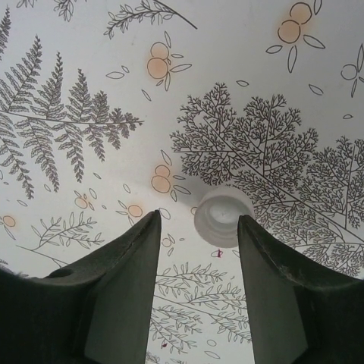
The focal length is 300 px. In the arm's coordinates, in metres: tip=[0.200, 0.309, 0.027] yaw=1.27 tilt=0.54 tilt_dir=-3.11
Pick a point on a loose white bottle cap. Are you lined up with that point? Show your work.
Loose white bottle cap: at (223, 217)
Going straight down, the gripper lands at: (203, 208)
Gap right in the image ≈ 0.011 m
Gap up in the image ≈ -0.005 m
Image right, in the arm's axes = (cos(yaw), sin(yaw)) = (cos(1.27), sin(1.27)) = (0.296, 0.955)
Image up, in the arm's axes = (-sin(yaw), cos(yaw)) = (-0.955, 0.296)
Move = gap right · image right + gap up · image up = 0.011 · (0.296, 0.955) + (-0.005) · (-0.955, 0.296) = (0.008, 0.009) m
Goal = tip + move = (0.200, 0.309) + (0.008, 0.009) = (0.208, 0.318) m
Length of the move = √(0.008² + 0.009²) = 0.012 m
Lined up (within 0.02 m)? 0.012 < 0.02, so yes
